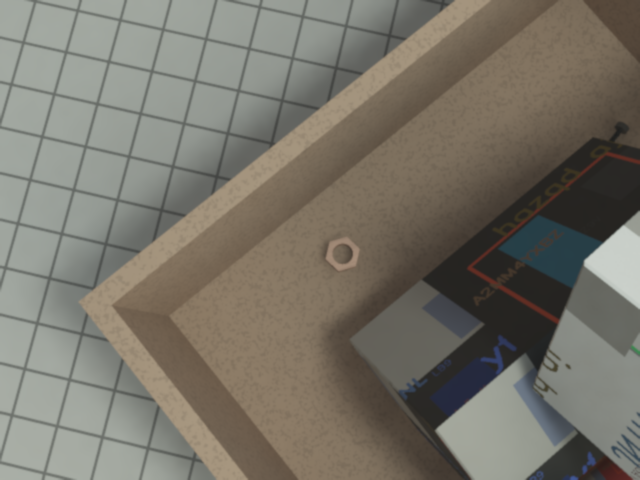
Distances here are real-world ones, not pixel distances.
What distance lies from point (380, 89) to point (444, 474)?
20.7 centimetres

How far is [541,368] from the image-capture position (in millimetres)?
298

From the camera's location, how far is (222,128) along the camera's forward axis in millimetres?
454

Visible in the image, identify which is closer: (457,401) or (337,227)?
(457,401)

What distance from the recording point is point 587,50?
454 millimetres

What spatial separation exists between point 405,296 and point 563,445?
0.322 ft

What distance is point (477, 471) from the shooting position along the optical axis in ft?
1.05

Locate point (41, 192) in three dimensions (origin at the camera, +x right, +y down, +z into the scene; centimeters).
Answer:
(-15.0, -2.6, 45.1)

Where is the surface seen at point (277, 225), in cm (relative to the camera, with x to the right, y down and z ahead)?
(-2.2, -0.8, 43.7)

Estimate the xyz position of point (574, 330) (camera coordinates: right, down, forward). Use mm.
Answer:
(81, 29, 264)

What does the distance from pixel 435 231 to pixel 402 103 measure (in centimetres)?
8.2

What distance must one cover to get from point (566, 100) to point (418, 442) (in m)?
0.20

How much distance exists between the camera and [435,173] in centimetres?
44.7

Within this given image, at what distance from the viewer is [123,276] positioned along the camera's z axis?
32.4cm

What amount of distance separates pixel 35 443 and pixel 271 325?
0.14m

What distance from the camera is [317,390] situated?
43.3cm

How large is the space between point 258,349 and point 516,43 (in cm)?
21.6

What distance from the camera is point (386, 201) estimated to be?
17.53 inches

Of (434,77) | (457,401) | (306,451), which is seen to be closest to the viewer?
(457,401)

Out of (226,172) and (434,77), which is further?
(226,172)

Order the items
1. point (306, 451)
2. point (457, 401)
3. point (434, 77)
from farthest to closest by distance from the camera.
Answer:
1. point (306, 451)
2. point (434, 77)
3. point (457, 401)

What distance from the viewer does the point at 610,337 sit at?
251 millimetres
